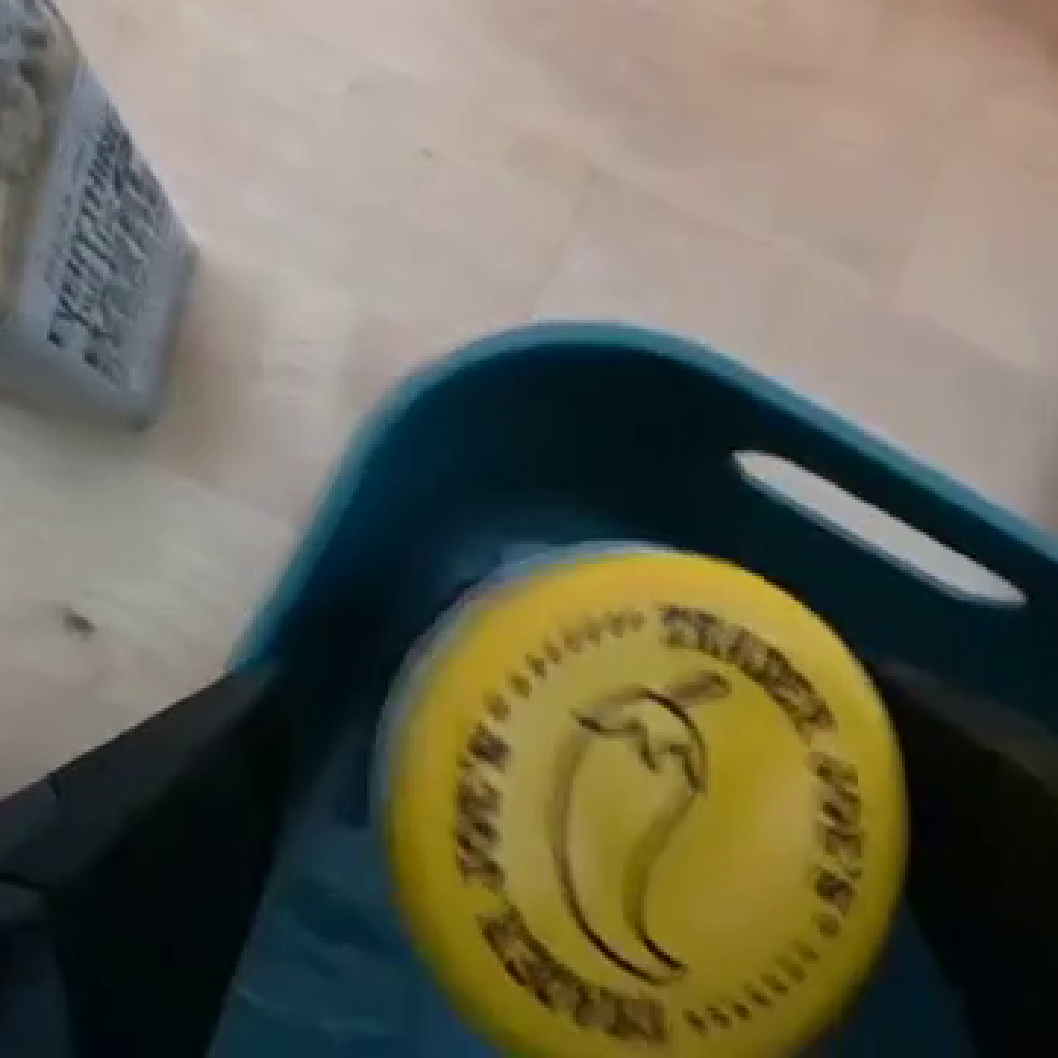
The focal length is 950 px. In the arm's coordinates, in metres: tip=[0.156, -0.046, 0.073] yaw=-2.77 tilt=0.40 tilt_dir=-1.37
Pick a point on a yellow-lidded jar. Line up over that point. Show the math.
Yellow-lidded jar: at (639, 794)
Where the gripper would land: (583, 696)
Gap right in the picture: about 0.001 m
Gap up in the picture: about -0.006 m
Picture right, in the arm's axes = (cos(yaw), sin(yaw)) = (cos(-2.77), sin(-2.77)) = (-0.932, -0.363)
Picture up, in the arm's axes = (-sin(yaw), cos(yaw)) = (0.363, -0.932)
Move = gap right * picture right + gap up * picture up = 0.001 * (-0.932, -0.363) + (-0.006) * (0.363, -0.932) = (-0.003, 0.005) m
New position = tip + move = (0.156, -0.046) + (-0.003, 0.005) = (0.153, -0.041) m
Length of the move = sqrt((-0.003)^2 + 0.005^2) = 0.006 m
Lined up before the move (within 0.02 m)? 0.006 < 0.02, so yes
